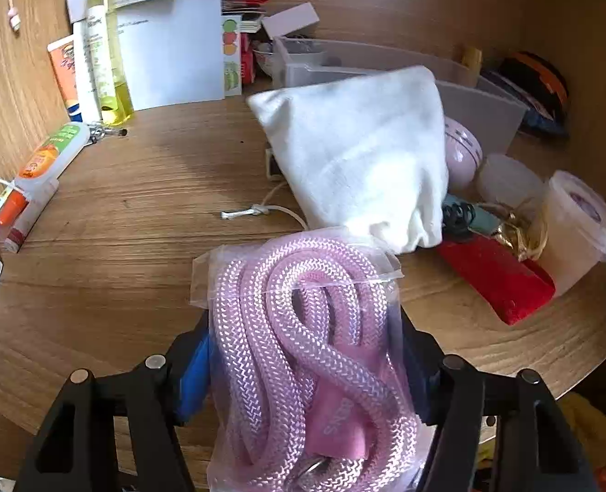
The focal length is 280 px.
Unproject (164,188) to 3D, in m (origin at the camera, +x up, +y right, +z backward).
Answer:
(0.042, -0.104, -0.190)

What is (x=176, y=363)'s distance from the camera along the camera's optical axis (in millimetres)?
75

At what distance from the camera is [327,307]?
10.3 cm

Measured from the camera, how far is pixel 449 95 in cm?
19.0

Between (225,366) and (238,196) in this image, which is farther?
(238,196)

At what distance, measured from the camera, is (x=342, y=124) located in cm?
12.5

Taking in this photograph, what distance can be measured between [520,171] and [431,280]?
146mm

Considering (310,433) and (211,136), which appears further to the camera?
(211,136)

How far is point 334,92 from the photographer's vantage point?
0.130 meters

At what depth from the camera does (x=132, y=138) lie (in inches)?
9.63

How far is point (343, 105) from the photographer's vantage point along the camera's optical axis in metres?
0.127

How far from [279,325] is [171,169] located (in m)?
0.172

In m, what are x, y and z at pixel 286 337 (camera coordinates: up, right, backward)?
(-0.031, -0.005, -0.093)

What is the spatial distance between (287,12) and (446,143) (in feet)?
0.948

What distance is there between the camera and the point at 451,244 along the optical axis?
14.1cm

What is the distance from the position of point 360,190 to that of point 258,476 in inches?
4.73

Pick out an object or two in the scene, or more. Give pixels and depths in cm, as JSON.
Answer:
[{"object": "wooden desk", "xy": [131, 231], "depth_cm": 16.0}, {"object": "white cloth pouch", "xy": [361, 153], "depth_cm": 12.3}]
